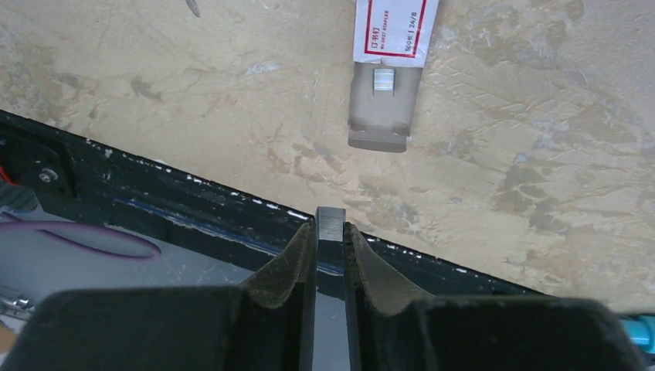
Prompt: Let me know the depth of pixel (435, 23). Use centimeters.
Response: Pixel (435, 23) sits about 17.2cm away.

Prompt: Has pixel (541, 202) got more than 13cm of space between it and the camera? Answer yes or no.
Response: yes

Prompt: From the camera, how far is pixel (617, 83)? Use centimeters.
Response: The camera is 17.7cm from pixel (617, 83).

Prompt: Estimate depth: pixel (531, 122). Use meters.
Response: Pixel (531, 122) sits about 0.201m away.

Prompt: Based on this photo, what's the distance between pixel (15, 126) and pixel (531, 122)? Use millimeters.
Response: Around 395mm, point to point.

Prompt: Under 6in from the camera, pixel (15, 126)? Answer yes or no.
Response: no

